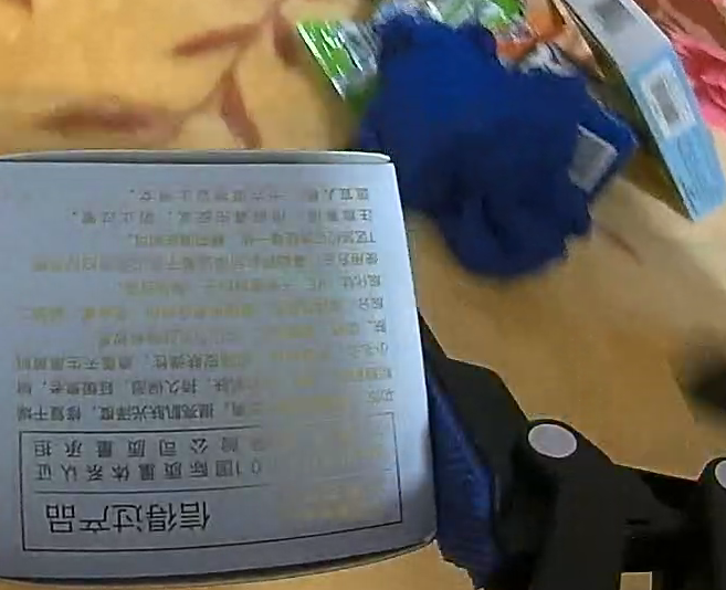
what is distance between the spot at pixel [406, 425] and the grey box at [196, 364]
Round it. approximately 1 inch
Of the spot at pixel [686, 157] and the grey box at [196, 364], is the latter farther from the camera? nope
Is it the spot at pixel [126, 39] or the spot at pixel [387, 167] that's farther from the camera? the spot at pixel [126, 39]
How far does the spot at pixel [117, 195] lie from the point of view of this shot? Round it. approximately 3 inches
